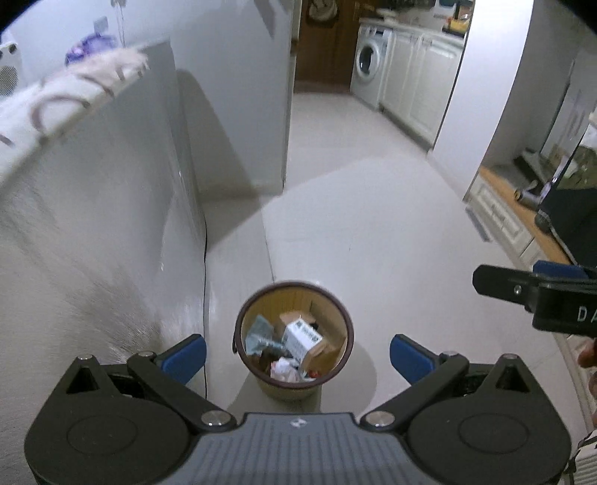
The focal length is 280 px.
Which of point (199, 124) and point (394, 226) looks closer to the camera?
point (199, 124)

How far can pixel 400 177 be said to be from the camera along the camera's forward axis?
4.723 ft

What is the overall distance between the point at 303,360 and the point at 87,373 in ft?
1.719

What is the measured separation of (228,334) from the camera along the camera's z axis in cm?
82.1

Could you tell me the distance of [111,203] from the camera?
27.0 cm

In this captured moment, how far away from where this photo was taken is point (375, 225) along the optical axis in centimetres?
116.5

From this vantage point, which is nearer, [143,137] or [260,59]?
[143,137]

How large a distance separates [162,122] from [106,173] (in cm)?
34.1

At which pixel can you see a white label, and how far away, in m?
[302,337], 0.572 m

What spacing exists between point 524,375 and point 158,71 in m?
0.740

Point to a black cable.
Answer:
(205,261)

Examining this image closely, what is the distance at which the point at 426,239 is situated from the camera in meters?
1.144

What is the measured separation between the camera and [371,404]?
71.7 cm

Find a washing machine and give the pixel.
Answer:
(367, 69)

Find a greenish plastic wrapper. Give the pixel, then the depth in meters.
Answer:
(257, 332), 0.607 meters

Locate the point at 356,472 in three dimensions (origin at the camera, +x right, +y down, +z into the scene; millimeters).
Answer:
(11, 39, 43)

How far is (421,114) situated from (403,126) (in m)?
0.259

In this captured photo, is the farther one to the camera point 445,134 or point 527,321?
point 445,134

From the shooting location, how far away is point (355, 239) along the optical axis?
43.35 inches

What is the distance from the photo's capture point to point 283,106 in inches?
36.51

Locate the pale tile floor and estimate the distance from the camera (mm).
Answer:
(373,231), 1142 mm

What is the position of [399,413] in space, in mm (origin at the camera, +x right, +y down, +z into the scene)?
(26, 36, 62)
